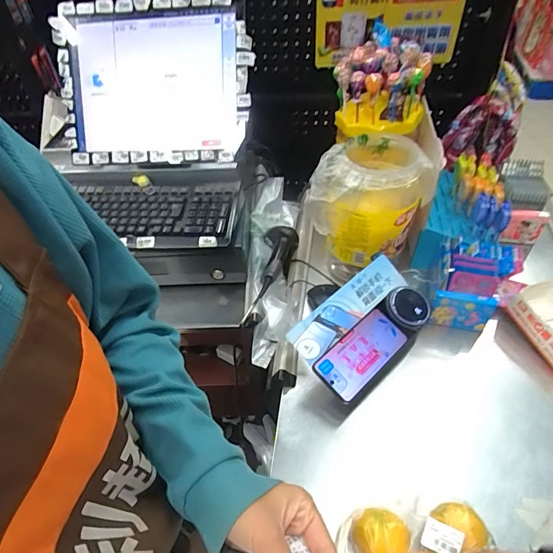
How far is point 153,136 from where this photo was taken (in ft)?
2.460

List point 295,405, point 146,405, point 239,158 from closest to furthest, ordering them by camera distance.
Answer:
1. point 146,405
2. point 295,405
3. point 239,158

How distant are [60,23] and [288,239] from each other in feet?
1.870

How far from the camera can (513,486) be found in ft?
1.664

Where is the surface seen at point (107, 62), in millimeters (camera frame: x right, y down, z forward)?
(-319, -397, 757)

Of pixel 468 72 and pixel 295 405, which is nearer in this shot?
pixel 295 405

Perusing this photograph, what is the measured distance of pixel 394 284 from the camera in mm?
669

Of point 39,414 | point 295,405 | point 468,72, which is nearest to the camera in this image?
point 39,414

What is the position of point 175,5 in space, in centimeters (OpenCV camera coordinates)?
(-18.7, -49.2, 75.4)

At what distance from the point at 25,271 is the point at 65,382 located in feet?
0.219

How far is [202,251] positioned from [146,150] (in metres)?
0.226

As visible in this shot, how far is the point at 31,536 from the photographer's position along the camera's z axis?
0.185m

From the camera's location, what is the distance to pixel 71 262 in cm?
26.1

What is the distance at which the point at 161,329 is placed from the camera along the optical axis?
15.29 inches

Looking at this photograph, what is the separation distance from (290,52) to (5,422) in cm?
103.1

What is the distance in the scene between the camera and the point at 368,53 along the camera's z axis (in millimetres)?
691

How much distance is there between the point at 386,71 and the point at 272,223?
0.351 m

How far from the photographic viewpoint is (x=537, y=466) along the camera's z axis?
521 millimetres

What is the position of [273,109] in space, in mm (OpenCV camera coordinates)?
(-12, -437, 1082)

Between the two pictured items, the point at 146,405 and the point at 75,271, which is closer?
the point at 75,271

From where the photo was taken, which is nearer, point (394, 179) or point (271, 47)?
point (394, 179)

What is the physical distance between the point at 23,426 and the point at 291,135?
1.053 meters

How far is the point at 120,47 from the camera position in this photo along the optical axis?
75.9cm
